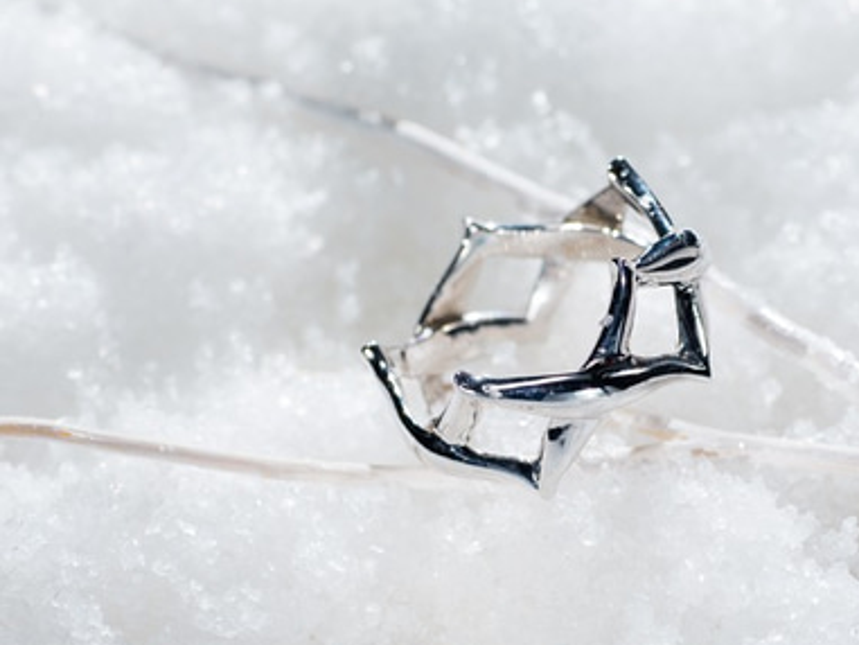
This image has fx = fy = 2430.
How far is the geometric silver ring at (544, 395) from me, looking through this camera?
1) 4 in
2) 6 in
2
